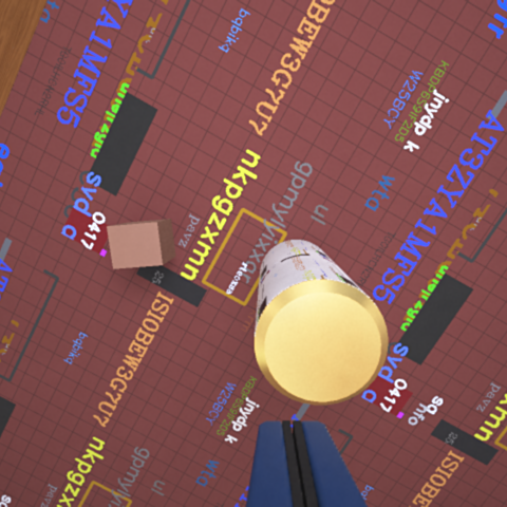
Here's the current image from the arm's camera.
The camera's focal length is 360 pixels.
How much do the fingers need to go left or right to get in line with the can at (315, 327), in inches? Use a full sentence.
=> With respect to the gripper tips, the lateral displacement of the can at (315, 327) is 0.6 in right.
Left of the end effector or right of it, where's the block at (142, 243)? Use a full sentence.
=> With respect to the fingers, the block at (142, 243) is located on the left.
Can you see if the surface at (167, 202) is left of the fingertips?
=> Yep.
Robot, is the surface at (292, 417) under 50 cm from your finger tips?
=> Yep.
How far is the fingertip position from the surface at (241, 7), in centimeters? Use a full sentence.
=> The gap from the gripper tips to the surface at (241, 7) is around 26.0 cm.
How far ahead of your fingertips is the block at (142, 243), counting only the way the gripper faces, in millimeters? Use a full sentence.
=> Along where the gripper points, the separation between its tips and the block at (142, 243) is 151 mm.
